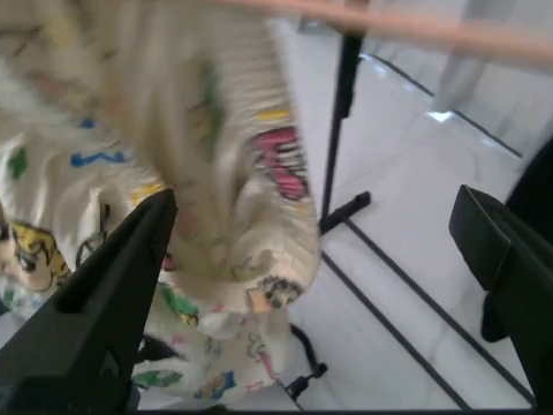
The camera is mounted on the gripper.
distance to the spot at 410,187 minus distance to the spot at 434,283:
0.22m
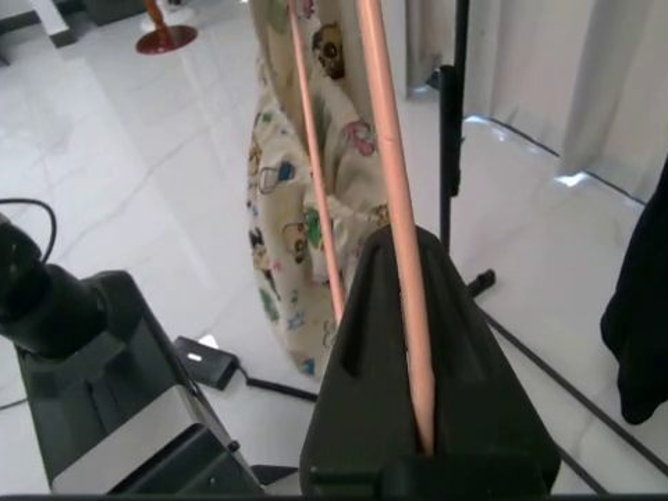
distance to the spot at 86,366 minus distance to the spot at 132,469:
0.08m
